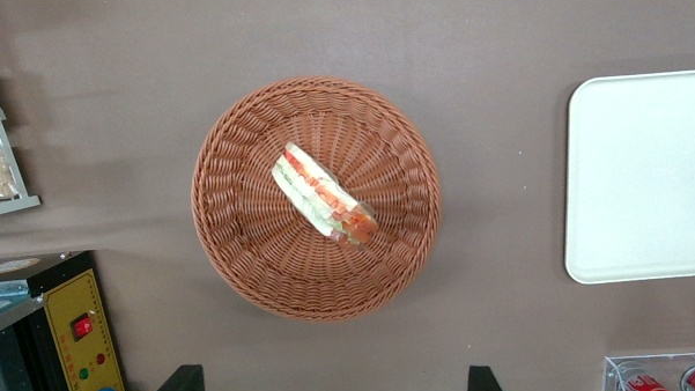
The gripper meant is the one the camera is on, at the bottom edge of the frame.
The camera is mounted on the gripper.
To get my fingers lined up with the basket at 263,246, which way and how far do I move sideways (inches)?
Left 5.1 inches
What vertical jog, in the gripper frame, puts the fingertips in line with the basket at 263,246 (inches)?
Down 1.6 inches
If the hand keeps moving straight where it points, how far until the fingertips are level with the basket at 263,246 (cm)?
42.0 centimeters
